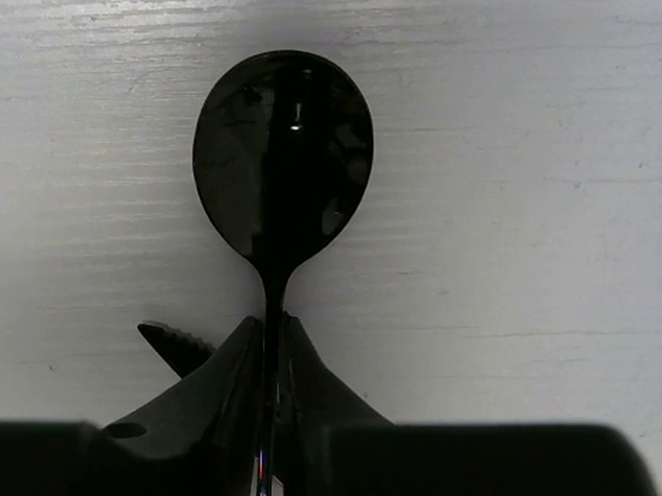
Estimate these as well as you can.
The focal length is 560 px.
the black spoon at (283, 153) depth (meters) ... 0.119
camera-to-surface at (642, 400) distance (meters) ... 0.172
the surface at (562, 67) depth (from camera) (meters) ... 0.133
